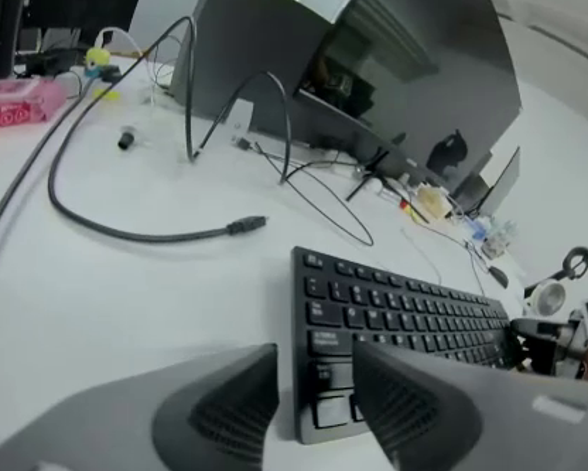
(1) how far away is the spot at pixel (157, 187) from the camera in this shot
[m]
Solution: The spot at pixel (157, 187) sits 0.216 meters from the camera.
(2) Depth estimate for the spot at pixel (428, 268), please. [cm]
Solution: Seen from the camera, the spot at pixel (428, 268) lies at a depth of 36.2 centimeters.
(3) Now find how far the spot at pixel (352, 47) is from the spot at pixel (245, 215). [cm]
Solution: The spot at pixel (245, 215) and the spot at pixel (352, 47) sit about 27.2 centimeters from each other.
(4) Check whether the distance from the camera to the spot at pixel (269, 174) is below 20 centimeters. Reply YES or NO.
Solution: NO
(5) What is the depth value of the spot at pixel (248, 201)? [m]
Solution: Along the camera's viewing axis, the spot at pixel (248, 201) is 0.260 meters out.
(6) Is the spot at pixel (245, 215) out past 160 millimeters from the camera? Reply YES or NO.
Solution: YES
